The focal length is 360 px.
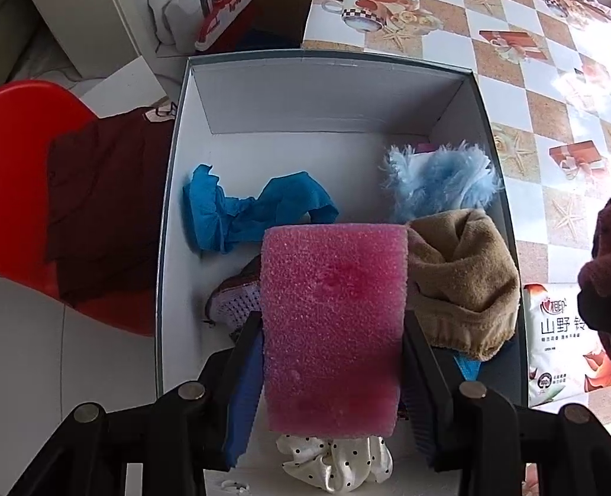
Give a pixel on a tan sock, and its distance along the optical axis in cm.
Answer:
(464, 282), 16.3 cm

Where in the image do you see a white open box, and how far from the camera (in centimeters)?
(322, 117), 28.9 centimeters

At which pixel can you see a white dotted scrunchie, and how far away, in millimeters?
(334, 463), 195 millimeters

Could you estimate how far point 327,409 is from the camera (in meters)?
0.11

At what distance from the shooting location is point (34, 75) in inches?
37.62

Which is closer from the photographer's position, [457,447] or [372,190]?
[457,447]

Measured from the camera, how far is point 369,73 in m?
0.23

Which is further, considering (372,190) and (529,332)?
(372,190)

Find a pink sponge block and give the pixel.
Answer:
[334,324]

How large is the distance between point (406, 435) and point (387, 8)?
0.45m

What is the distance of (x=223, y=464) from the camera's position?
6.8 cm

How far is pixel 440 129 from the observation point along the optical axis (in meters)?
0.28

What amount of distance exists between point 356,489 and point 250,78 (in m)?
0.29

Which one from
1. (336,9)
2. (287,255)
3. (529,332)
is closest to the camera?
(287,255)

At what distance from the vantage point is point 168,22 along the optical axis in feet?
2.86

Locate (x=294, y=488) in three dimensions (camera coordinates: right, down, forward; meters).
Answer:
(-0.010, 0.163, 0.208)

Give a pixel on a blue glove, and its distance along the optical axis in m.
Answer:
[251, 208], 0.262 m

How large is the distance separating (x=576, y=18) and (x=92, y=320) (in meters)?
1.23

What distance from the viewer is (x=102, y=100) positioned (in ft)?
2.36

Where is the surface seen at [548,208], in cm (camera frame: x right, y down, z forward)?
(24.5, -3.8, 30.8)

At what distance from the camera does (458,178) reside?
0.20 meters

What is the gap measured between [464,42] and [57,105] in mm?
603
